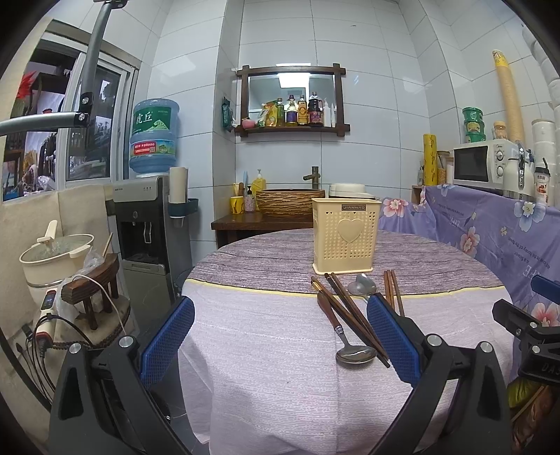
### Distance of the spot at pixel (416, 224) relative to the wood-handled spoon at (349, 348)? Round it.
93 cm

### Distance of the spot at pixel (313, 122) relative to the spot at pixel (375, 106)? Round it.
52 cm

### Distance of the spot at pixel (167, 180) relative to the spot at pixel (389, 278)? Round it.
94 cm

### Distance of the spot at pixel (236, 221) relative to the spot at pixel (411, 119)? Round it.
144 cm

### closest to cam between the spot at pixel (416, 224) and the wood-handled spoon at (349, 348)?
the wood-handled spoon at (349, 348)

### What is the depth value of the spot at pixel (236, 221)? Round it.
106 cm

